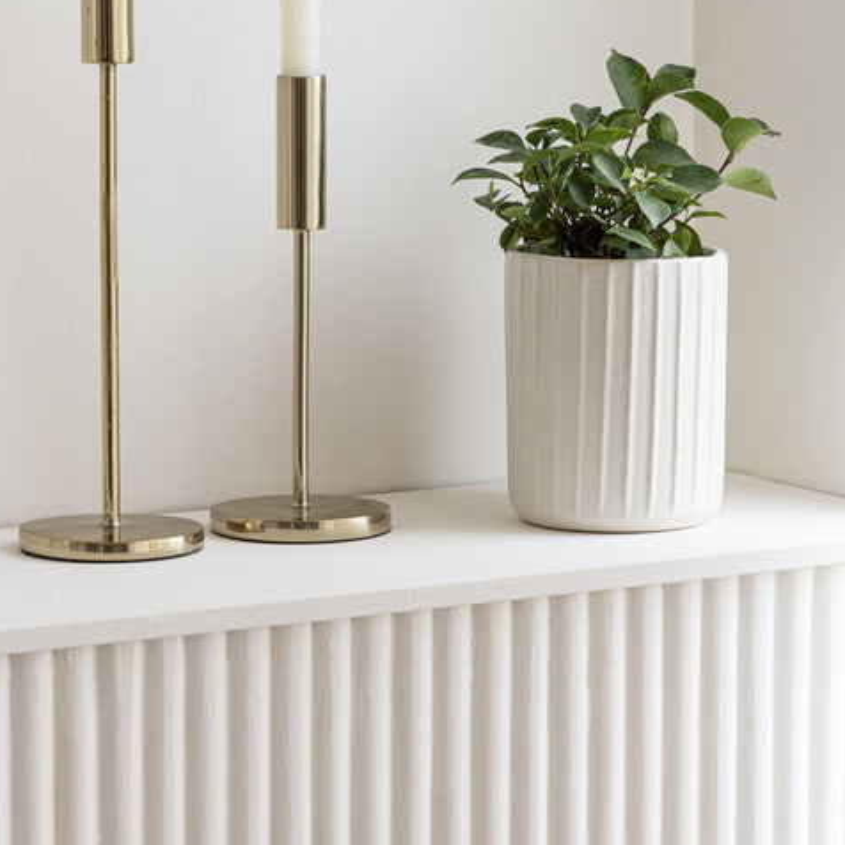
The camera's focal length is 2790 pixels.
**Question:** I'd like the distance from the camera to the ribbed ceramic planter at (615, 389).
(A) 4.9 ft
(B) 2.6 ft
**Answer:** A

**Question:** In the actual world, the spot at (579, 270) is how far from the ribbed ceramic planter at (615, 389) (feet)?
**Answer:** 0.2 ft.

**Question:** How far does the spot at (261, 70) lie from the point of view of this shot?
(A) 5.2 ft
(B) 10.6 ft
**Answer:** A

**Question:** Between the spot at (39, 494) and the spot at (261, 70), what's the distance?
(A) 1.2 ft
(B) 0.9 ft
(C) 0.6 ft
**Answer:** B

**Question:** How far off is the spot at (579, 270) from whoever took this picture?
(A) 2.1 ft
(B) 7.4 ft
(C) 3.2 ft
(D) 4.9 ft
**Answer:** D

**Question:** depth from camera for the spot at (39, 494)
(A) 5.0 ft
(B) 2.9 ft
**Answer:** A

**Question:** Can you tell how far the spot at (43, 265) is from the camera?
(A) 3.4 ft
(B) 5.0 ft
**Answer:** B

